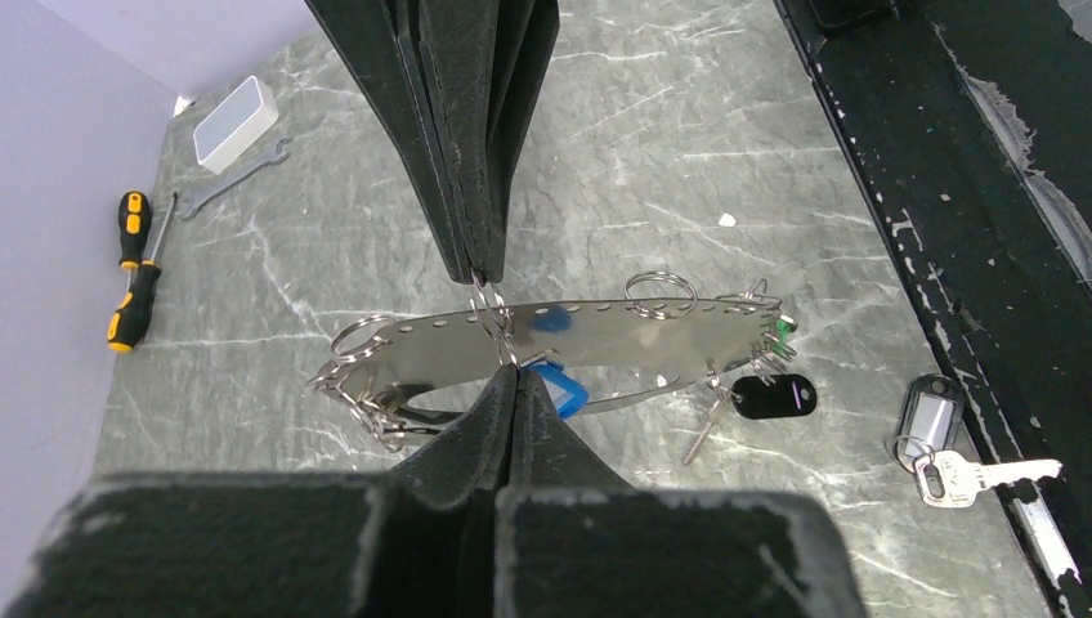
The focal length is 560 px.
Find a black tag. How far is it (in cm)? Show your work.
Location: (783, 399)
Endpoints: (735, 398), (817, 395)
Span in the image = sqrt((817 - 735)^2 + (398 - 395)^2) = 82 px
Actual span ≈ 4.0 cm
Distance = focal length * actual span / span in the image = 560 * 4.0 / 82 = 27.3 cm
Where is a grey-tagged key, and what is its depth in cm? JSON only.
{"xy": [953, 479], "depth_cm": 24.7}
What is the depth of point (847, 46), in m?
0.339
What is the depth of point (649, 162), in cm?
37.8
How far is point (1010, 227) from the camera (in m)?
0.271
